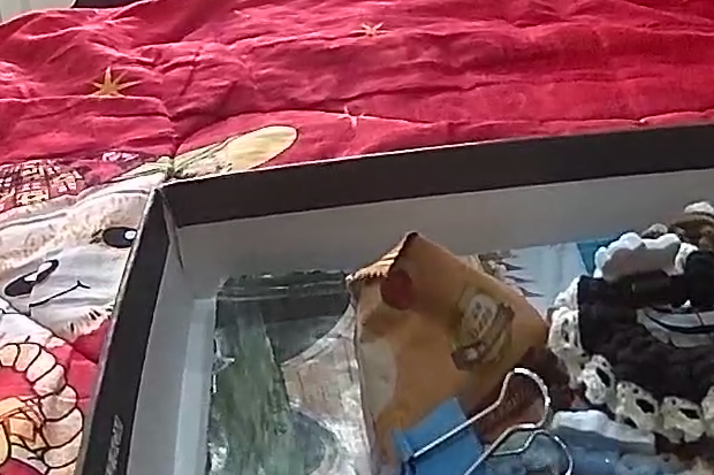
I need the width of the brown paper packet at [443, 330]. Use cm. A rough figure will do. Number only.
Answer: 4
